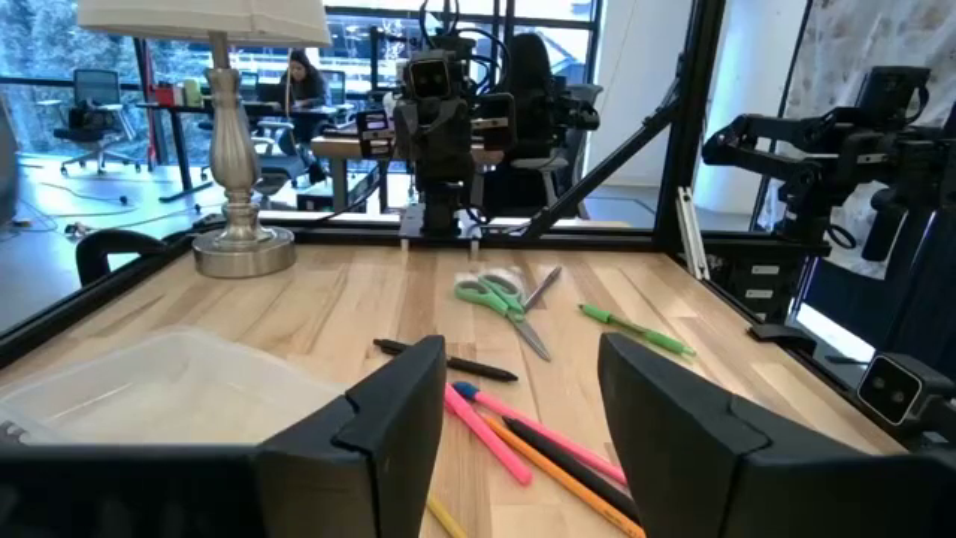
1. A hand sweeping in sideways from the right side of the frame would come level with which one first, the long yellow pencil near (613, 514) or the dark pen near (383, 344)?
The long yellow pencil.
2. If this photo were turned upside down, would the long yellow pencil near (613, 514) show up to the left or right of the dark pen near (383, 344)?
Left.
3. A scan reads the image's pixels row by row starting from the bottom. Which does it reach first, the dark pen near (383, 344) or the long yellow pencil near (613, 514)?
The long yellow pencil.
